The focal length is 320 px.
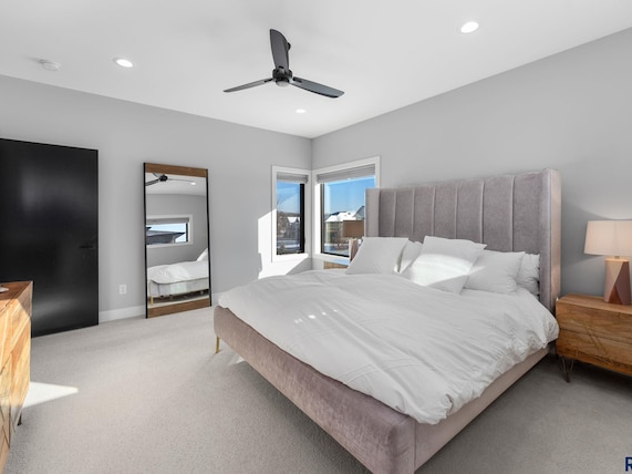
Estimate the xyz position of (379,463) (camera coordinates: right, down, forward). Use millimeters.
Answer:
(254, 908, 1261)

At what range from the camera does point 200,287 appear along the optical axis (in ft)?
14.7

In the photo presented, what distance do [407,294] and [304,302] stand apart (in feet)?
2.64

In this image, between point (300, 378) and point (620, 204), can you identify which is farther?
point (620, 204)

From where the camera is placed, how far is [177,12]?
2.25m

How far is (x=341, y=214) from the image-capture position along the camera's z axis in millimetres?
5335

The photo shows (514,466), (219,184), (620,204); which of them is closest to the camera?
(514,466)

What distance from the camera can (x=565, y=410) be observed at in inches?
80.6

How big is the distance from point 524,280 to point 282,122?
12.0 ft

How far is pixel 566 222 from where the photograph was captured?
2744 millimetres

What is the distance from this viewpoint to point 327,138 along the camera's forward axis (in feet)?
17.3

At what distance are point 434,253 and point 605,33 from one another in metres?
2.17

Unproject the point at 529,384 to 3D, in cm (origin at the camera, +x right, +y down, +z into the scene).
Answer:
(162, 112, 237)

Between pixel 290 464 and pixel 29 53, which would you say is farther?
pixel 29 53

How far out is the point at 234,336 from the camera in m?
2.52

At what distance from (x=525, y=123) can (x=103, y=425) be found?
4088 millimetres

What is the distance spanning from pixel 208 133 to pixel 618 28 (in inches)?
173

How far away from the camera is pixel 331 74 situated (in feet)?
10.3

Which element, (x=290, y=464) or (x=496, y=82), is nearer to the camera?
(x=290, y=464)

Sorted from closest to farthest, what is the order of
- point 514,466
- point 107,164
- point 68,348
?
1. point 514,466
2. point 68,348
3. point 107,164

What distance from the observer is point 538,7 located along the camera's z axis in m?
2.15

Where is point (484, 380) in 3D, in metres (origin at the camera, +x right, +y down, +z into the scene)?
(0.83, 0.70, 1.53)

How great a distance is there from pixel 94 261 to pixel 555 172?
4744 mm
